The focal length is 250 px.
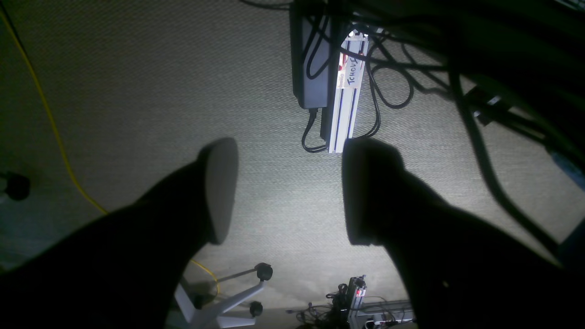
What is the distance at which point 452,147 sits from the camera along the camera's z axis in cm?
76.4

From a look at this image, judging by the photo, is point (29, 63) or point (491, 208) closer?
point (29, 63)

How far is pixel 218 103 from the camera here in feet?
2.039

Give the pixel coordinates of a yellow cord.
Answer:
(52, 123)

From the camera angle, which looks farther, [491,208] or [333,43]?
[491,208]

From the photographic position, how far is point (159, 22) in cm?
50.9

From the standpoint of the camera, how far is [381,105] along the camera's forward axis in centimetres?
65.9

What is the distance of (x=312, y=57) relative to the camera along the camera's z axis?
503 mm

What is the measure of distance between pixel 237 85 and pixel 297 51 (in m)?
0.172

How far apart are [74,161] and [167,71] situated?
1.424 feet

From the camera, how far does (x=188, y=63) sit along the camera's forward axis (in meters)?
0.559

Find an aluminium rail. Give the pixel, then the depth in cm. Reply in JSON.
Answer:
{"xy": [345, 91], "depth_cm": 56.1}

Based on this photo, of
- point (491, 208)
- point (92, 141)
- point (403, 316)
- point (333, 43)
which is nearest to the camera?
point (333, 43)

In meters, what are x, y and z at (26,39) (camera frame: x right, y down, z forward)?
(-0.582, -0.273, 0.517)

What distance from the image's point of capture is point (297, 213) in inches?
35.86

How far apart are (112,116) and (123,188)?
0.269 meters

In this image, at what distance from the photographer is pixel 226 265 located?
3.711 ft

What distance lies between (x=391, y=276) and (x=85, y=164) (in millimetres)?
1355

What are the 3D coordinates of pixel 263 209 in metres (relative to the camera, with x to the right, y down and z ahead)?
(-0.122, 0.154, 0.891)
